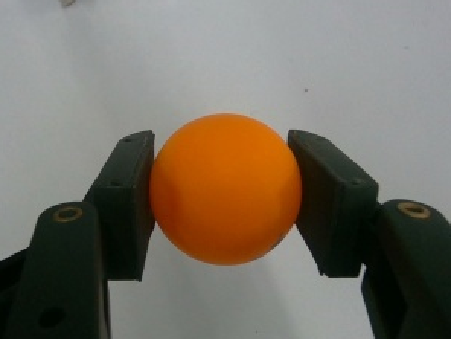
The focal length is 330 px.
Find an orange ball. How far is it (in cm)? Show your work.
Pixel: (226, 177)
Edges: (225, 113), (225, 263)
Apparent size = 263 - 113 = 150 px
Physical size ≈ 4.3 cm
Distance from the camera = focal length * physical size / apparent size = 330 * 4.3 / 150 = 9.5 cm
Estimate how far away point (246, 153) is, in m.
0.089
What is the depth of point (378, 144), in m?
0.203
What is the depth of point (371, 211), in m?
0.077
